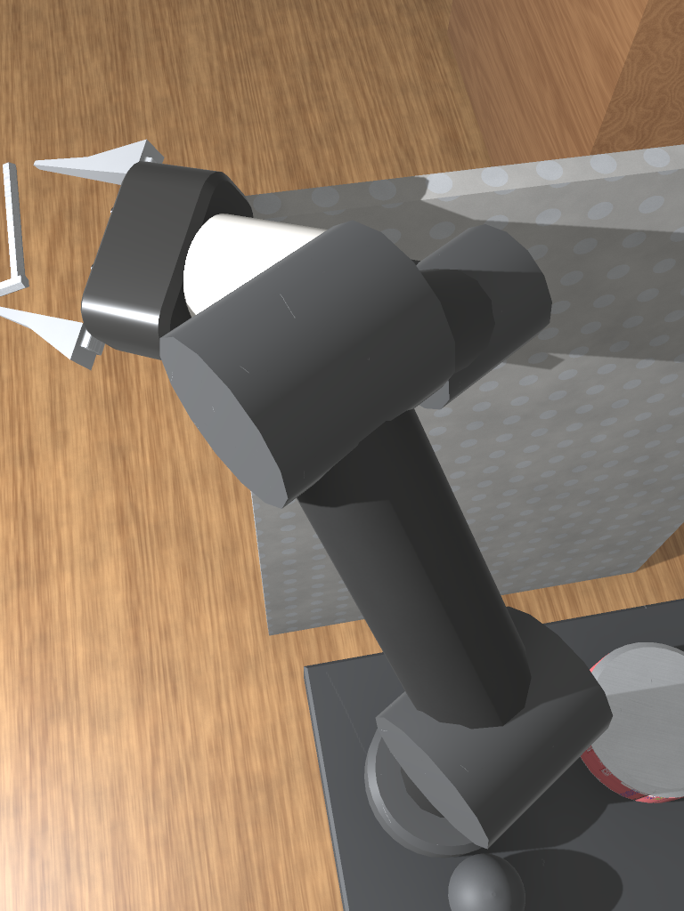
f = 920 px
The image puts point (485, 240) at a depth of 440 millimetres.
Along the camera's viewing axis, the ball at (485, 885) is 462 millimetres out.
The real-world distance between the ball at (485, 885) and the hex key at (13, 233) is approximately 454 millimetres.
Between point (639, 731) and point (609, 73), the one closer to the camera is point (639, 731).
